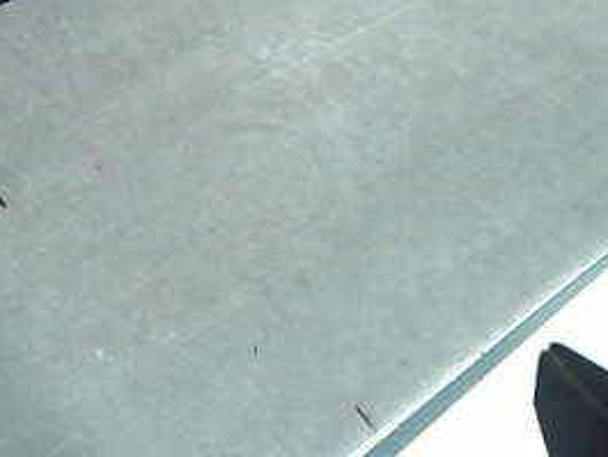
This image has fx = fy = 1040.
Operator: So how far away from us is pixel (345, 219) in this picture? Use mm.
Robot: 444 millimeters
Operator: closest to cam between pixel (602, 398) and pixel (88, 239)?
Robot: pixel (602, 398)
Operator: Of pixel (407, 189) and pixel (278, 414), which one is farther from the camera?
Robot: pixel (407, 189)
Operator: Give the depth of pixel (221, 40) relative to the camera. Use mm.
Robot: 473 millimeters
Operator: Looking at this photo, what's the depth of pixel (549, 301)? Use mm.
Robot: 459 millimeters
